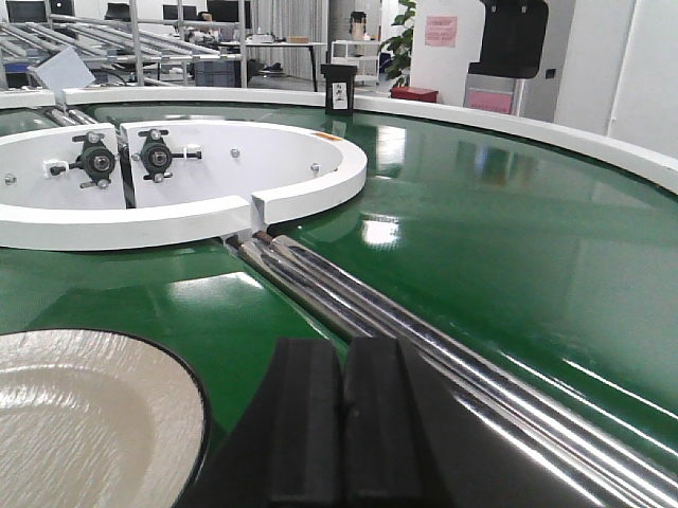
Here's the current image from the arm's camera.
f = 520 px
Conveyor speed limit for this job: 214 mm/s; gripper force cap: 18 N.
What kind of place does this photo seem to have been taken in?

It seems to be a brightly lit indoor workspace with racks and tables in the background.

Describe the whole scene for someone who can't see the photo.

A glossy green surface with a curved white border fills most of the view, with shiny metal rails running across it and a pale round object at the lower left. Dark gripper fingers reach in from the bottom edge. Behind it is a bright room with metal racks, a table, a green plant and white walls.

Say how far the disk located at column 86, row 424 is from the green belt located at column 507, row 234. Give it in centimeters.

About 53.2 cm

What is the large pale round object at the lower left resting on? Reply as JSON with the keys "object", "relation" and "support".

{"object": "large pale round object", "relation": "on", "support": "green surface"}

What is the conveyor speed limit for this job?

The conveyor speed limit is 214 mm/s.

